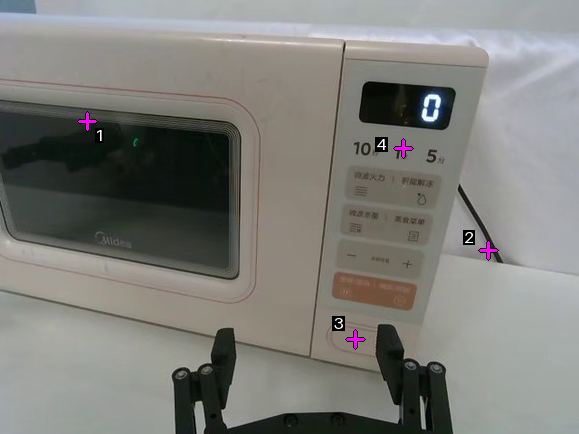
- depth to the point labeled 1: 26.5 cm.
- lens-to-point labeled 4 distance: 22.1 cm.
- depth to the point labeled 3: 28.1 cm.
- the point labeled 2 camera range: 52.5 cm.
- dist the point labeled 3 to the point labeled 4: 15.2 cm.
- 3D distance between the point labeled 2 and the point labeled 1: 52.8 cm.
